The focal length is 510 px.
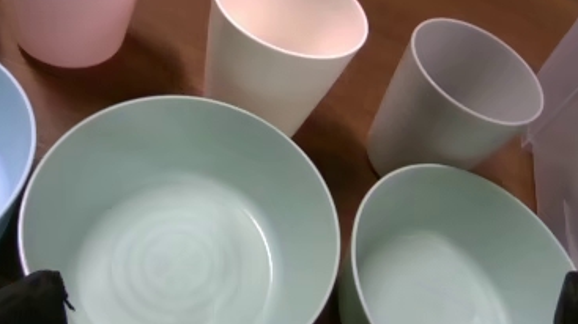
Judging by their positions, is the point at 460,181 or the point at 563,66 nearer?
the point at 460,181

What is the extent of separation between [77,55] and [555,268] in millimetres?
266

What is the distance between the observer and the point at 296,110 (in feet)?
0.845

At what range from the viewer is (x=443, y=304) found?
0.262m

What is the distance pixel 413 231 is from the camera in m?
0.275

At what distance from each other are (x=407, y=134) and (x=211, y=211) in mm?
106

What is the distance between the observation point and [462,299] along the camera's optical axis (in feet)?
0.875

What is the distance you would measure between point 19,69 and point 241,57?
0.130m

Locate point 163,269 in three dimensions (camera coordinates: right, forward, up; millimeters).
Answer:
(-55, 232, -47)

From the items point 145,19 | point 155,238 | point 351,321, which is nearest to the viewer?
point 351,321

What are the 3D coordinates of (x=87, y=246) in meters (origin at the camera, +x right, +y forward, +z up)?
(-0.086, 0.228, -0.036)

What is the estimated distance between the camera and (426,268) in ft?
0.888

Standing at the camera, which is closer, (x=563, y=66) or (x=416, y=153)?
(x=416, y=153)

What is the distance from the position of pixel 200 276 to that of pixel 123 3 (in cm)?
13.9

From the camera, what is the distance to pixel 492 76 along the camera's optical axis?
28.4 centimetres

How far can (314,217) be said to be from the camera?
228 millimetres

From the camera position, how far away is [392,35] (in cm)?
39.8

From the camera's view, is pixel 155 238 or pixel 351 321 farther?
pixel 155 238

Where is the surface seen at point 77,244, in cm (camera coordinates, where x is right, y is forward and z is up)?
(-8.9, 22.5, -3.5)

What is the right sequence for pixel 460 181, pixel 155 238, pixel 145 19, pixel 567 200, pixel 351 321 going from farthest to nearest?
pixel 145 19, pixel 567 200, pixel 460 181, pixel 155 238, pixel 351 321

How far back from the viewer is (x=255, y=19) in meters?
0.276

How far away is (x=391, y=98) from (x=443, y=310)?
0.365 ft

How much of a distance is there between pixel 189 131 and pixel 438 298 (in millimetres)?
150
